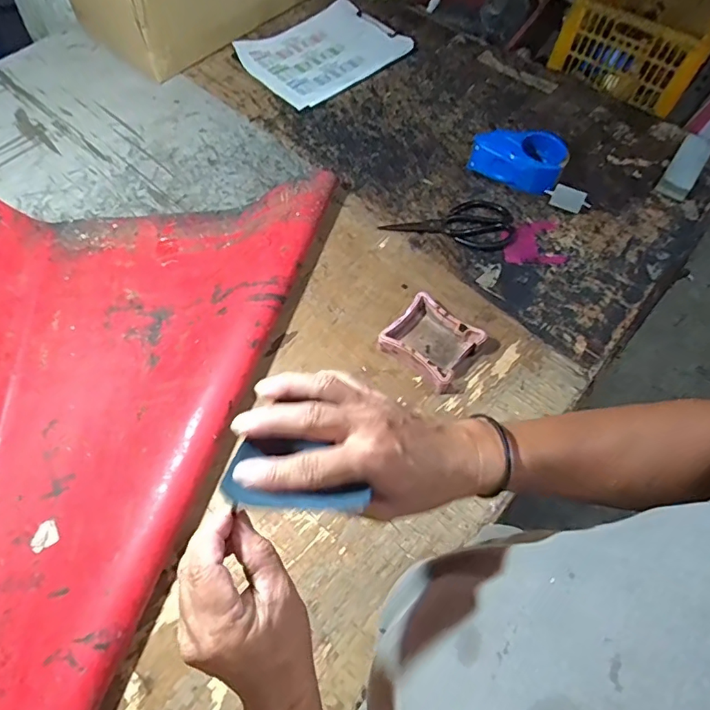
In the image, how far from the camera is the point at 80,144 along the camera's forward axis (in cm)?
87.5

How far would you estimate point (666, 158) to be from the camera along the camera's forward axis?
906 mm

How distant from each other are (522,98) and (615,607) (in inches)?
39.23

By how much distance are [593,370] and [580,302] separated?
11.7 cm

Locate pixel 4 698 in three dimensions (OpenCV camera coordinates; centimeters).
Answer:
(-33.8, 33.1, 47.6)

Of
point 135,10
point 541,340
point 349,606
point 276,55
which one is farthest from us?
point 276,55

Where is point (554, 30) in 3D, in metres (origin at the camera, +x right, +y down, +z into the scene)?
(0.437, -0.708, 1.089)

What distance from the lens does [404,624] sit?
0.376m

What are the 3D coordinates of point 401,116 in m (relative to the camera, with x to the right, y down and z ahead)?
(0.088, -0.449, 0.937)

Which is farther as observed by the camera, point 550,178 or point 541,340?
point 550,178

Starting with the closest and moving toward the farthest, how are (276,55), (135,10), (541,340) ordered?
1. (541,340)
2. (135,10)
3. (276,55)

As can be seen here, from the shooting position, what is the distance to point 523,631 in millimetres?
274

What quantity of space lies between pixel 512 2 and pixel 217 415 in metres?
1.123

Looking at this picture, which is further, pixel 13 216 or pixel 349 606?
pixel 13 216

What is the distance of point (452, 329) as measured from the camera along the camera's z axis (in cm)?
72.6

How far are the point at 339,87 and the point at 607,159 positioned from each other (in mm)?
521

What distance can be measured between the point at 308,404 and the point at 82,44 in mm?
1065

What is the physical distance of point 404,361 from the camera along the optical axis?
0.701 m

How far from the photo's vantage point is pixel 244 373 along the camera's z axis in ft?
2.144

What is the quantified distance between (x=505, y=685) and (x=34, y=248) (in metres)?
0.831

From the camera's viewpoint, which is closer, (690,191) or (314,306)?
(314,306)

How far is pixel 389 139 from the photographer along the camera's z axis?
36.07 inches

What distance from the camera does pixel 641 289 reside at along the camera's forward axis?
78.5cm
